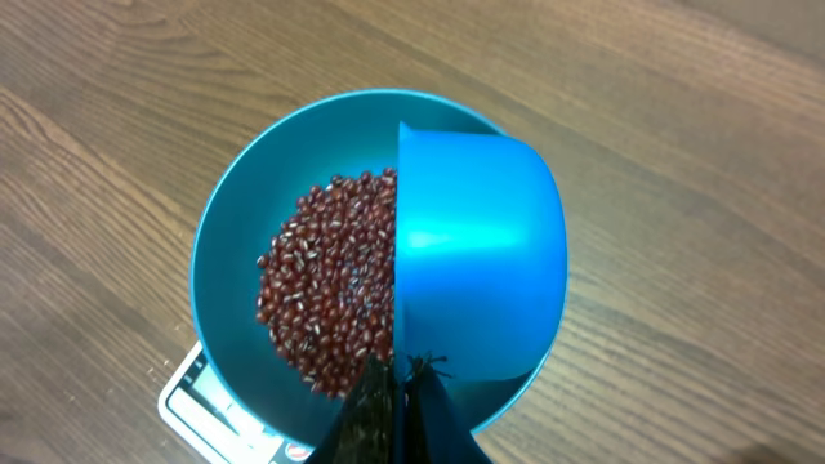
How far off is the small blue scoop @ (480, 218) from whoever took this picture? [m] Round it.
0.11 m
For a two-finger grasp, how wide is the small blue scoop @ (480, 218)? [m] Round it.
0.05 m
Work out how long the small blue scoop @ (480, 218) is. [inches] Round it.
3 in
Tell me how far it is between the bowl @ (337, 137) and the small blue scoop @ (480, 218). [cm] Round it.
14 cm
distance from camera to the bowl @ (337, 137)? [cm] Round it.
23 cm
